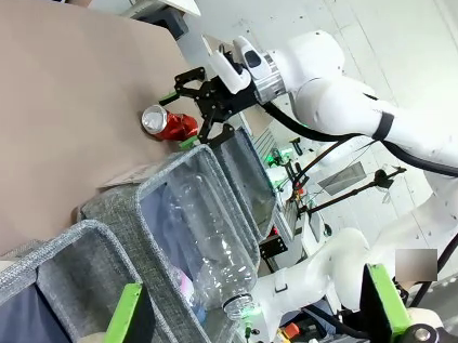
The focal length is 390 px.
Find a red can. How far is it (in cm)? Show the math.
Position in the image: (167, 126)
Edge pixels: (164, 139), (173, 113)
Size in the image = √((173 − 164)² + (139 − 113)²) = 28 px
Physical size ≈ 4.8 cm
Depth = focal length × physical size ÷ size in the image = 390 × 4.8 ÷ 28 = 66.9 cm
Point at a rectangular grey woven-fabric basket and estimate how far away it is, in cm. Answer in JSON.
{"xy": [80, 269], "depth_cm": 34.5}
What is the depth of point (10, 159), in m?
0.366
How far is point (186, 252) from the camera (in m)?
0.628
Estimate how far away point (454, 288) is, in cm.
289.7
